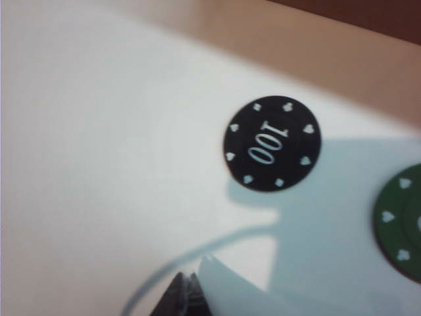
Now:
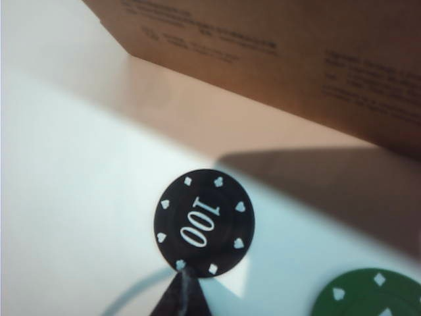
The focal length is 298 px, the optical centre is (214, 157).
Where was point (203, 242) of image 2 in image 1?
[270, 160]
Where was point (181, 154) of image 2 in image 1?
[251, 83]
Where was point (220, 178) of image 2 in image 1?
[290, 104]
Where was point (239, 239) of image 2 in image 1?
[305, 157]
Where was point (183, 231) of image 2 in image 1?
[251, 151]
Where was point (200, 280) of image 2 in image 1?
[266, 192]
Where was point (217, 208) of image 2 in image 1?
[285, 130]
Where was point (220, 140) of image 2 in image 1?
[290, 70]
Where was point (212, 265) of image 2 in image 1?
[278, 179]
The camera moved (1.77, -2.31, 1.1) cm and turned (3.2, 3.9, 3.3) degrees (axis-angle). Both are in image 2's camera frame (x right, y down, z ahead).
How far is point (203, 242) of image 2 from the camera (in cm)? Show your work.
Same point in image 1: (270, 160)
Lens distortion: small
Corrected for the turn = (270, 160) rotated by (-3.2, -3.9, -3.3) degrees = (250, 174)
Parallax in y = 174 − 242 = -68 px
Pixels from centre = 174 − 157 = 17 px
Depth = (focal length × move down − pixels from centre × move ahead) ÷ parallax = (298 × (-2.31) − 17 × 1.1) ÷ (-68) = (-688.38 − 18.7) ÷ (-68) = -707.08 ÷ (-68) = 10.4 cm
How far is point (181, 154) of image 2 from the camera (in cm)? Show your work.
Same point in image 1: (251, 83)
Lens distortion: small
Corrected for the turn = (251, 83) rotated by (-3.2, -3.9, -3.3) degrees = (226, 99)
Parallax in y = 99 − 154 = -55 px
Pixels from centre = 99 − 157 = -58 px
Depth = (focal length × move down − pixels from centre × move ahead) ÷ parallax = (298 × (-2.31) − (-58) × 1.1) ÷ (-55) = (-688.38 − (-63.8)) ÷ (-55) = -624.58 ÷ (-55) = 11.4 cm
